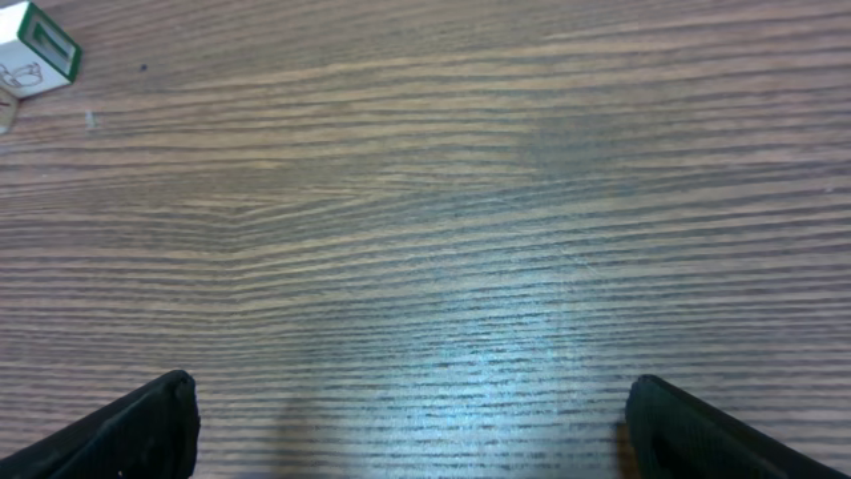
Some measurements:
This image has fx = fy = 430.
Input: What is the depth gap between the gripper fingertips and the white cube at column 40, row 52, along the approach direction only?
Output: 155 millimeters
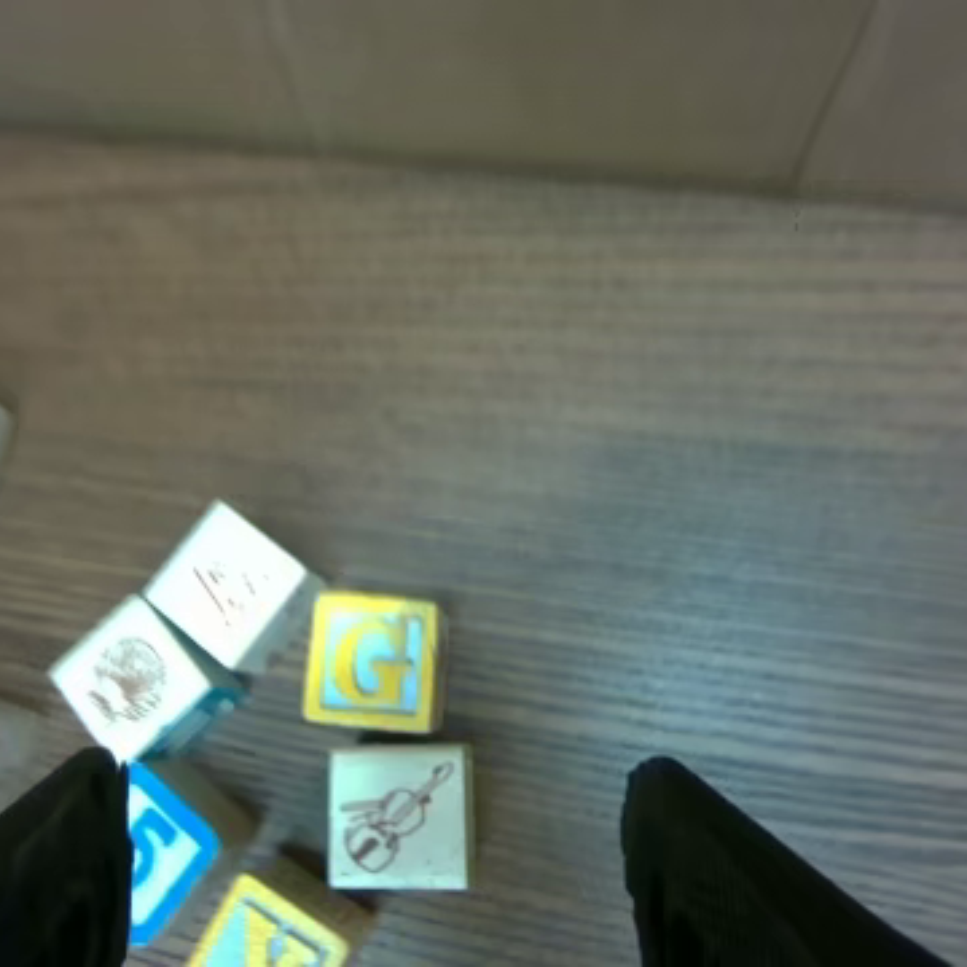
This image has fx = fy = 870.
Input: What is the depth gap between the gripper fingertips and the yellow-faced cube at column 380, row 662, along the approach direction only?
Output: 95 millimeters
